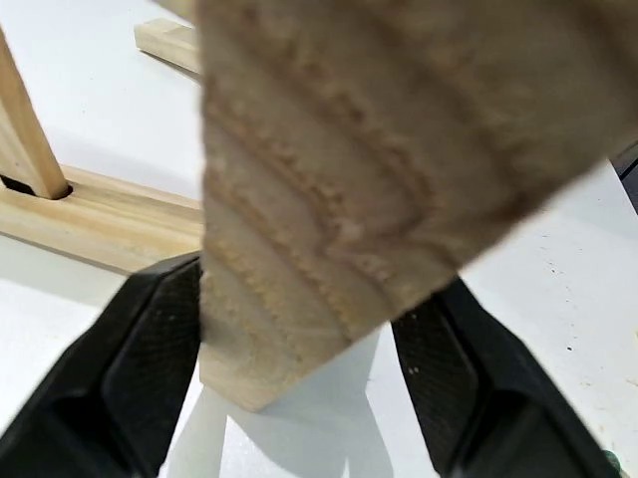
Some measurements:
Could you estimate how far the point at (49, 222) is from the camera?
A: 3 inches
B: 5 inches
B

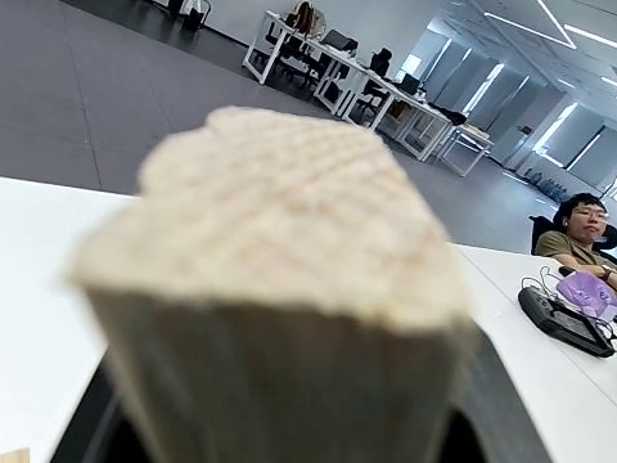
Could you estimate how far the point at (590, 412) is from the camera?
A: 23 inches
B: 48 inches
A

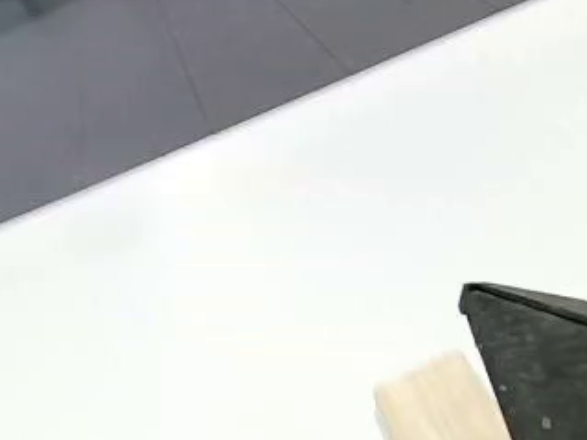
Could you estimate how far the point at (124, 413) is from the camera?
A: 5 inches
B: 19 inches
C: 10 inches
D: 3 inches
C

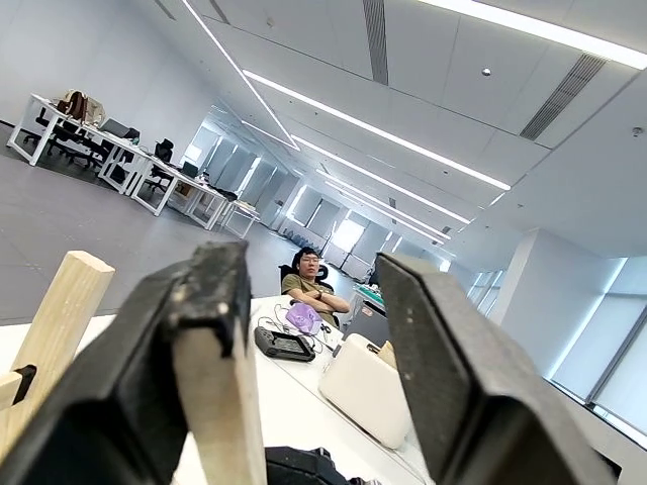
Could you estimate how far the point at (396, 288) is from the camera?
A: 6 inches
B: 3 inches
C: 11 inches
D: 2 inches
B

